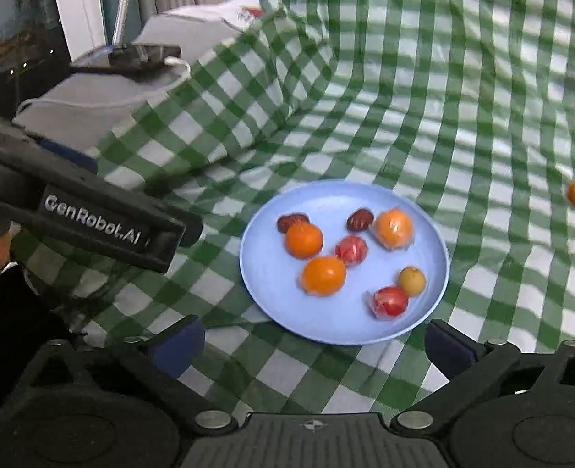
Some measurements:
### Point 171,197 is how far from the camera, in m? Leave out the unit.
0.389

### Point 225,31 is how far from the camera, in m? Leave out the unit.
0.453

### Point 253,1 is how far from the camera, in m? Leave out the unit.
0.522

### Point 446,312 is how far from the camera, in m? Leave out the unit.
0.286

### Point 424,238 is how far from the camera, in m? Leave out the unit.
0.332

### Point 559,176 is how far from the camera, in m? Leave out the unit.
0.391

